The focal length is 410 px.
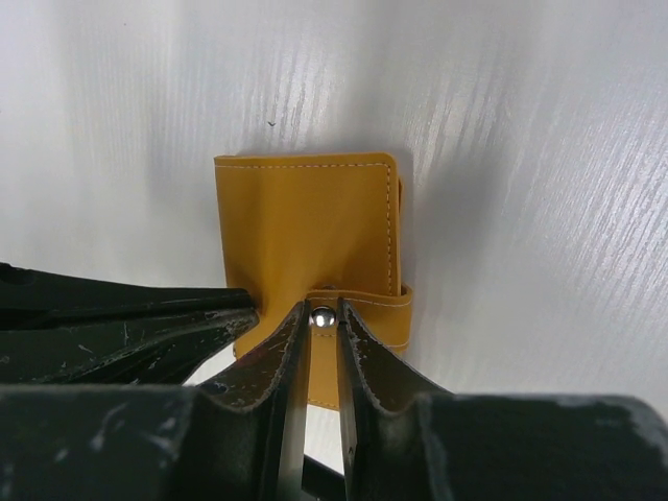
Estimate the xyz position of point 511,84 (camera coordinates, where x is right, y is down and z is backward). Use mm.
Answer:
(53, -50, -120)

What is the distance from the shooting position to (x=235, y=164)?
0.151 m

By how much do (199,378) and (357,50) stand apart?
18.2 centimetres

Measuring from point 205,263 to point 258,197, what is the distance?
6.2 cm

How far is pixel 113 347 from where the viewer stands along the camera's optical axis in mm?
120

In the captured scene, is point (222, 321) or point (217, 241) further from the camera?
point (217, 241)

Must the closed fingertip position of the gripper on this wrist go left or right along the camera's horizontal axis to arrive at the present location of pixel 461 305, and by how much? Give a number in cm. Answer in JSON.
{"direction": "right", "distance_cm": 5.0}

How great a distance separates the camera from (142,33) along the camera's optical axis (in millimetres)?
171

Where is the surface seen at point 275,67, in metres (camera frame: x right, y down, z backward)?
(-0.022, -0.069, -0.150)

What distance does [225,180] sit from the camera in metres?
0.156

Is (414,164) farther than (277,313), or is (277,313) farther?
(277,313)

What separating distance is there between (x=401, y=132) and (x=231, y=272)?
0.088 meters

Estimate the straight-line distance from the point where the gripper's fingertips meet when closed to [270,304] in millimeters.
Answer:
27

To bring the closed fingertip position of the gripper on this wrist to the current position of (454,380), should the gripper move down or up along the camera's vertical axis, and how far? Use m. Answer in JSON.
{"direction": "down", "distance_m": 0.029}

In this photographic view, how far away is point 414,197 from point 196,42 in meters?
0.106

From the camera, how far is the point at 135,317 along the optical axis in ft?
0.433

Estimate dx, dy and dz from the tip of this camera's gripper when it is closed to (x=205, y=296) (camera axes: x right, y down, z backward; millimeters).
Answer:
(-44, -4, -3)

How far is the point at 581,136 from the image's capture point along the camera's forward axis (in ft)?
0.383

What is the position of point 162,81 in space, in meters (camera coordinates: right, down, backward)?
(-0.074, -0.074, -0.174)

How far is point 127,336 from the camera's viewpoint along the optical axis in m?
0.124

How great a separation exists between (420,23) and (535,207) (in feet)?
0.221

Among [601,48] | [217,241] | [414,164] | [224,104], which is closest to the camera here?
[601,48]

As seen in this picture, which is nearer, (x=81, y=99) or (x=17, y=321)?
(x=17, y=321)

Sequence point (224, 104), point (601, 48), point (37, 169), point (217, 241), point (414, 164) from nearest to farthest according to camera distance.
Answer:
1. point (601, 48)
2. point (414, 164)
3. point (224, 104)
4. point (217, 241)
5. point (37, 169)

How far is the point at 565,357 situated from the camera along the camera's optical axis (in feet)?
0.452

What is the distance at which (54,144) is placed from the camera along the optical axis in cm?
21.6

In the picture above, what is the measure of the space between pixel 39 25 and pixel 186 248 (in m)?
0.128
